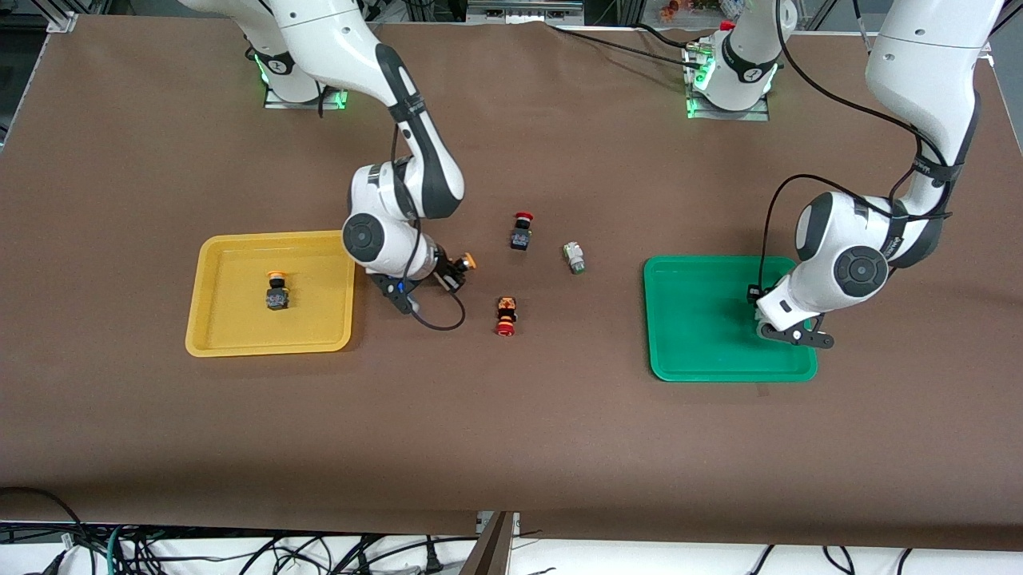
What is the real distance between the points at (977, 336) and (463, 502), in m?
1.099
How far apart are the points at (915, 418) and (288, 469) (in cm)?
122.0
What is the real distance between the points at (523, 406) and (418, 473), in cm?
23.8
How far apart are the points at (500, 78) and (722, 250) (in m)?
0.660
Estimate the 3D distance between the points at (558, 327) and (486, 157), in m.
0.433
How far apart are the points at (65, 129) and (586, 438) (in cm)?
139.1
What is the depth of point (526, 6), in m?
2.140
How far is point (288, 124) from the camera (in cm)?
123.7
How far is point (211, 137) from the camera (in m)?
1.225
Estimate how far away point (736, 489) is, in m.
0.979
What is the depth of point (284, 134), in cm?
122.9
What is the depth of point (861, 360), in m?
1.058
